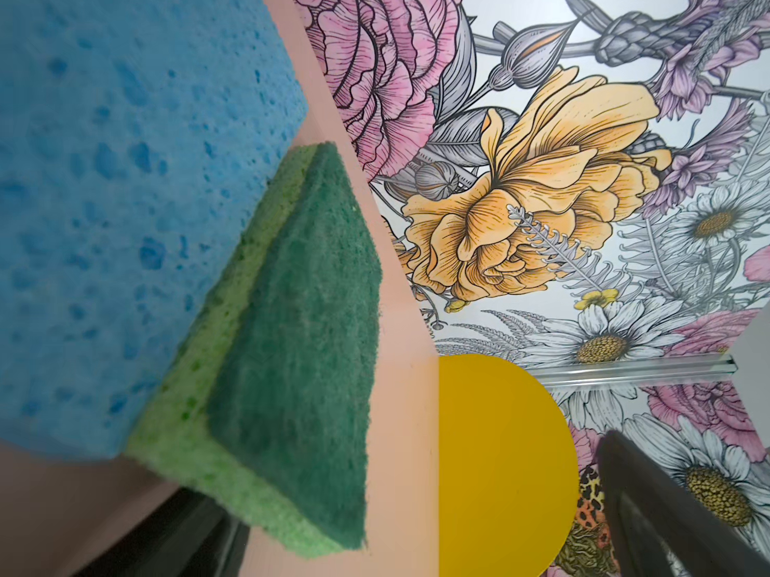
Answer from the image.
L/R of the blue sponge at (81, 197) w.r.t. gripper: left
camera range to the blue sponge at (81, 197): 2 inches
